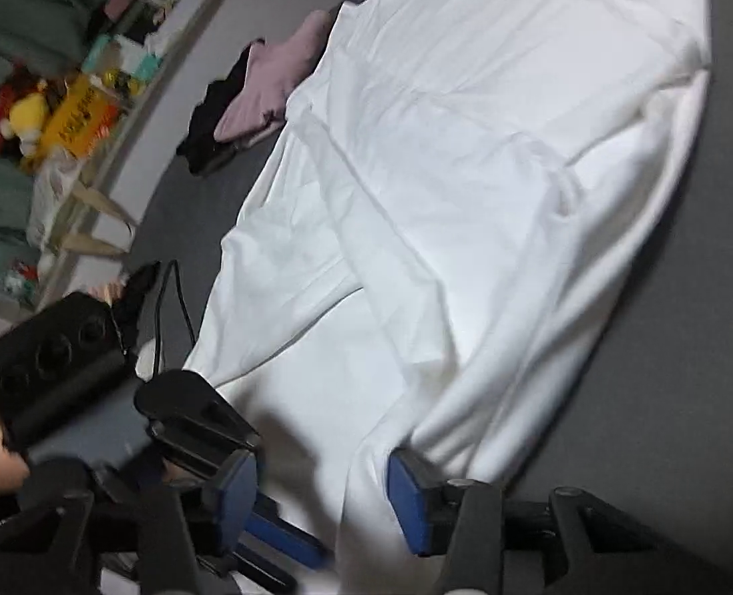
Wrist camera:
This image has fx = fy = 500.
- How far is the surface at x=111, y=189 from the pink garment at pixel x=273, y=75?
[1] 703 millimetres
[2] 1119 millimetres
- 1
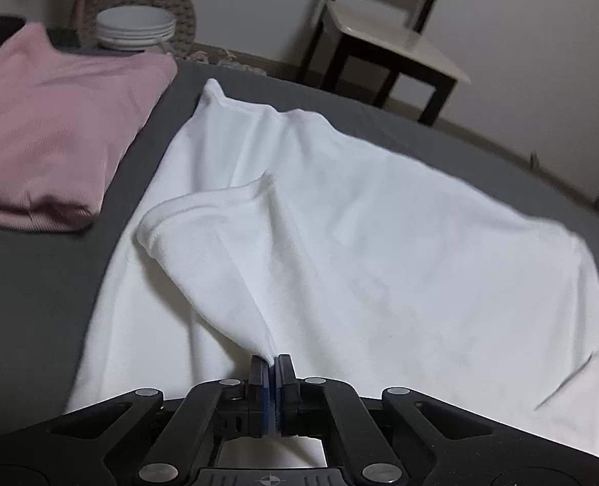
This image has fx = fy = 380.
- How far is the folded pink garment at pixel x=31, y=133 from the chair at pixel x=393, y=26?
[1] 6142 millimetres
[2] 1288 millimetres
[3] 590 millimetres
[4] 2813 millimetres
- 2
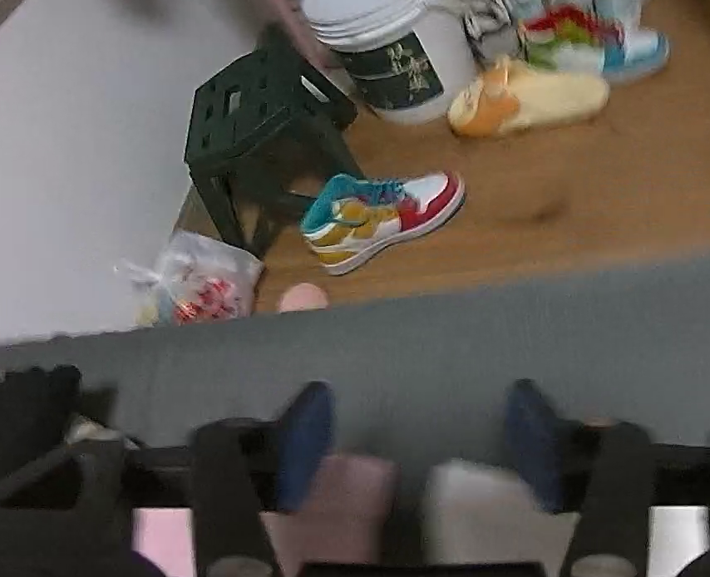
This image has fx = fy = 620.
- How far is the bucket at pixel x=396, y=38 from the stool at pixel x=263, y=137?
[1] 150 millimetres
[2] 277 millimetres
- 2
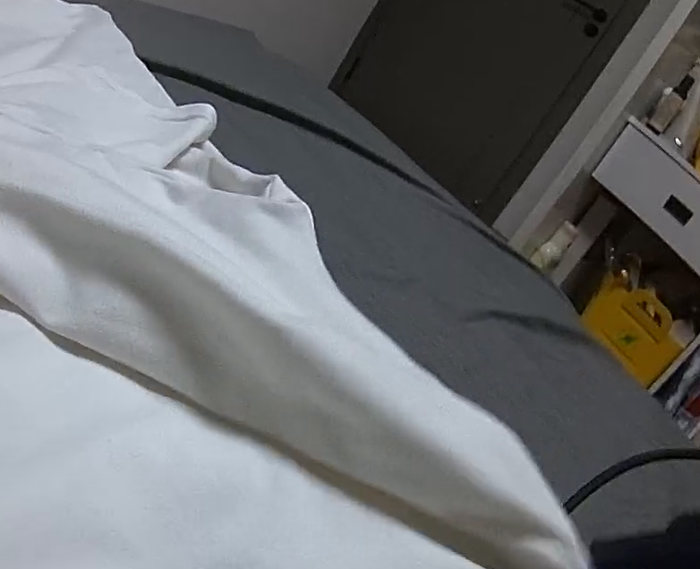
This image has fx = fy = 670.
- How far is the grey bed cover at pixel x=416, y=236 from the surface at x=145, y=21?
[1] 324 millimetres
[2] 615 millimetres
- 1
